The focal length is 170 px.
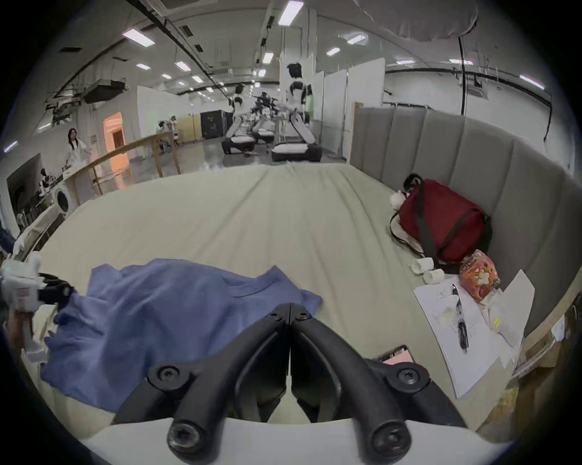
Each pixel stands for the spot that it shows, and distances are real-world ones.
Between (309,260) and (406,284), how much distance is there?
186 millimetres

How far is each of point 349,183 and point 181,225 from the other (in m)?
0.590

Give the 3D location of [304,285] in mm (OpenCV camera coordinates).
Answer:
(21, 83, 261)

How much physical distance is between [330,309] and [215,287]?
179mm

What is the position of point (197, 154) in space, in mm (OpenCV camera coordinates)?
(-2450, -2048, 3796)

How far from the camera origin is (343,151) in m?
2.847

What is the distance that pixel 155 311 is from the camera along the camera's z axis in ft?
0.623

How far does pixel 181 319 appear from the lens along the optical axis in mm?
191

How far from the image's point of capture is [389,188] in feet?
2.018

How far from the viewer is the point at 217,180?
2.157 feet

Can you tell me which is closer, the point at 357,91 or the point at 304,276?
the point at 304,276

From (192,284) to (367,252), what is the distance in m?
0.328

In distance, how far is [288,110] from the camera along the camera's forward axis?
1804mm

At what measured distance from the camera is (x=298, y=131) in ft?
6.876

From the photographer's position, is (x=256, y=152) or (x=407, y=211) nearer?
(x=407, y=211)

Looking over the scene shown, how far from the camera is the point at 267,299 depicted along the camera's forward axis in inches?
9.23

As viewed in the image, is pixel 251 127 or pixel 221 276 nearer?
pixel 221 276

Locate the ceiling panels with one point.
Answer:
(292, 12)
